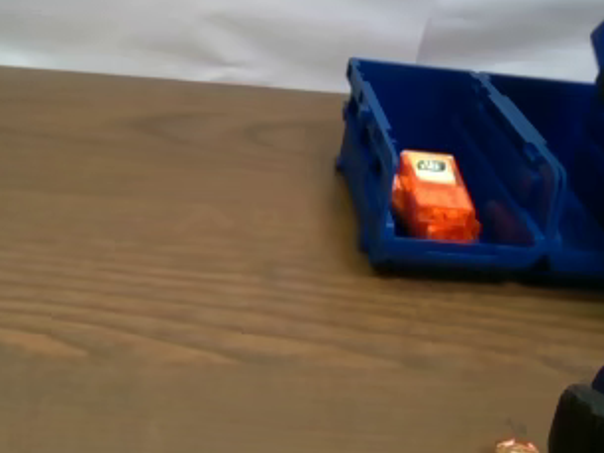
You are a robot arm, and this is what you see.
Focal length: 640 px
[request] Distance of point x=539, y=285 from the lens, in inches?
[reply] Around 16.8 inches.
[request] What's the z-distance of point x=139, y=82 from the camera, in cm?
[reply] Around 59.0 centimeters.
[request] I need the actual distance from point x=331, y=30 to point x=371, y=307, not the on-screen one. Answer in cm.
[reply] Around 30.6 centimeters.
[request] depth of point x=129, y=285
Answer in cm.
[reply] Around 36.4 centimeters.
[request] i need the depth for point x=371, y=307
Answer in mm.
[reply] Around 384 millimeters.
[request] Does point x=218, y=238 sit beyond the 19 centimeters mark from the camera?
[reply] Yes.
